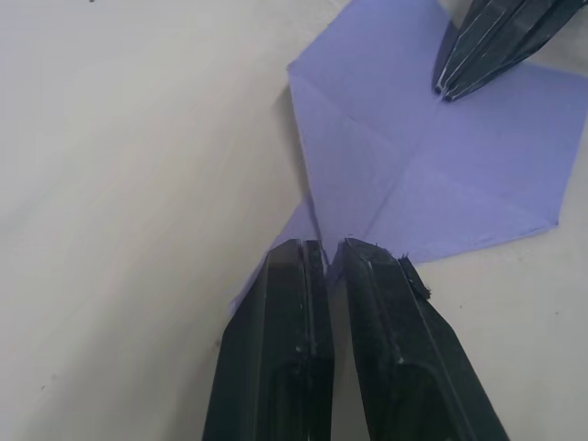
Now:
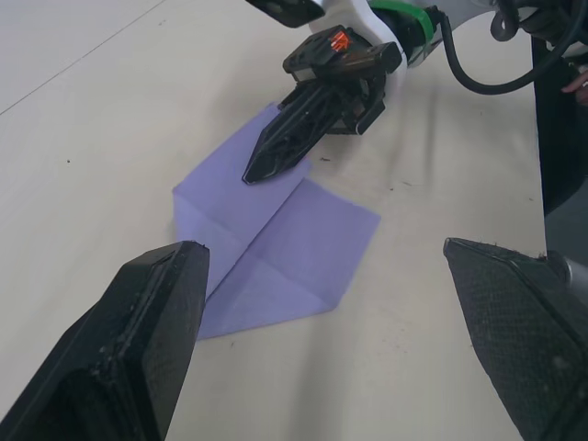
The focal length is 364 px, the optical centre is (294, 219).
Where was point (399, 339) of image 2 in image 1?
out of view
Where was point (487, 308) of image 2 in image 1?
on the gripper
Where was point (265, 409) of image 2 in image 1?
hidden
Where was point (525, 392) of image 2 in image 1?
on the gripper
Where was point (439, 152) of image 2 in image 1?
out of view
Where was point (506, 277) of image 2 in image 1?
on the gripper
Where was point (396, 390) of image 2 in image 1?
out of view
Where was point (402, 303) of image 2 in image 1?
out of view
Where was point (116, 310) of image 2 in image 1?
on the gripper
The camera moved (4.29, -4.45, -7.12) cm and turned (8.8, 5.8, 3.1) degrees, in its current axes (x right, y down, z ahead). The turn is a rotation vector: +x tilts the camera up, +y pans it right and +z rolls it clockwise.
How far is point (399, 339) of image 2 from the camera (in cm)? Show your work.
Same point in image 1: out of view, so can't triangulate
Depth: about 19.7 cm
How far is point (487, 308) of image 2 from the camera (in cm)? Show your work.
Same point in image 1: it moves with the camera, so can't triangulate
Depth: about 8.0 cm
